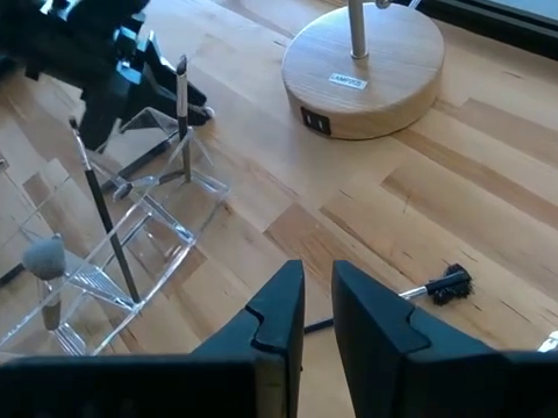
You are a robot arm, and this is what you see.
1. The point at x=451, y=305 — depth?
Roughly 0.240 m from the viewpoint.
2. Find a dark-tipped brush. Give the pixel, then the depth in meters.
x=445, y=282, 0.243 m
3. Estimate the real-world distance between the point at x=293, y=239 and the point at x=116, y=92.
Around 0.167 m.
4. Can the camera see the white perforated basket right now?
No
